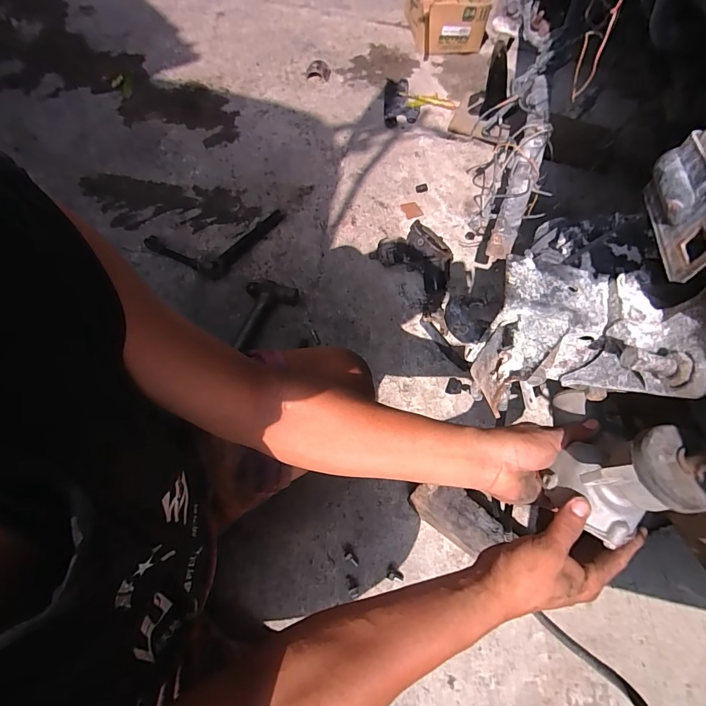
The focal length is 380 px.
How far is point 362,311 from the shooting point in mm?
861

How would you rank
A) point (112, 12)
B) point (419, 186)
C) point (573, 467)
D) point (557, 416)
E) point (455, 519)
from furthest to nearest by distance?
1. point (112, 12)
2. point (419, 186)
3. point (455, 519)
4. point (557, 416)
5. point (573, 467)

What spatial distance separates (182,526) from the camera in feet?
1.161

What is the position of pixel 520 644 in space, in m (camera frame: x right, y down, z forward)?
(0.281, 0.489, 0.639)

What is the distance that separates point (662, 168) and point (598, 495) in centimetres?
27.2

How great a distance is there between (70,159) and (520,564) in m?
1.352

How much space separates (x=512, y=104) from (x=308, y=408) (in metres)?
0.717

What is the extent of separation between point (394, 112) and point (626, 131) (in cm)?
73.8

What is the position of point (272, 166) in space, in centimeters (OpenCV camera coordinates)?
(-22.9, -53.2, 108.7)

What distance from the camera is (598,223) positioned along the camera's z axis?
0.511 metres

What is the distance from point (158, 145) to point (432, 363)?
3.216ft

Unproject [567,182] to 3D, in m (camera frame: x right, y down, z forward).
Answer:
(0.644, -0.511, 1.141)

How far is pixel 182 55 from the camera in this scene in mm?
1277

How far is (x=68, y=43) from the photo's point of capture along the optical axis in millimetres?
1282

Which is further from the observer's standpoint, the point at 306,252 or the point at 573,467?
the point at 306,252

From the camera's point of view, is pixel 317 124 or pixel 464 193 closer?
pixel 464 193

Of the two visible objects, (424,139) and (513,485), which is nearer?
(513,485)

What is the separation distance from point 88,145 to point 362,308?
91.9cm

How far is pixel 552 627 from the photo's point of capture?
0.419 meters

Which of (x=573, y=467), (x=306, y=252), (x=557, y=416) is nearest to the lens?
(x=573, y=467)

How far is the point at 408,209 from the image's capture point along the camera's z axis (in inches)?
39.84

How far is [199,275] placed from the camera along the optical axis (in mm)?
910

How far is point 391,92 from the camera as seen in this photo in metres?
1.268
